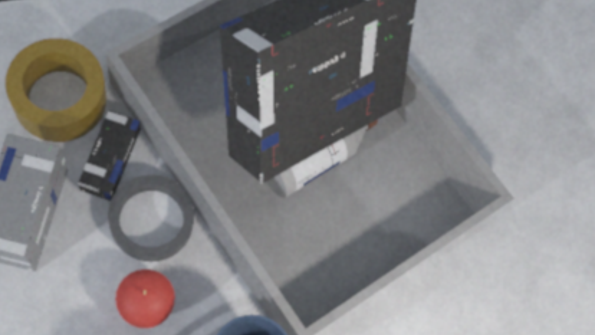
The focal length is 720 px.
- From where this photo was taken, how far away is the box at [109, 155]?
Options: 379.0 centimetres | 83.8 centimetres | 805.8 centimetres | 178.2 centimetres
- 83.8 centimetres
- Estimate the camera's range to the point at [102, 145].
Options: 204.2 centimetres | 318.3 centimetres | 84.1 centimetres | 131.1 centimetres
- 84.1 centimetres
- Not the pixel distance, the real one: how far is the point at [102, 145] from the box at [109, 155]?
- 1.5 centimetres.
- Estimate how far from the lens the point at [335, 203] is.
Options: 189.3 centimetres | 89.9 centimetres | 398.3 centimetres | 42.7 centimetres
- 89.9 centimetres
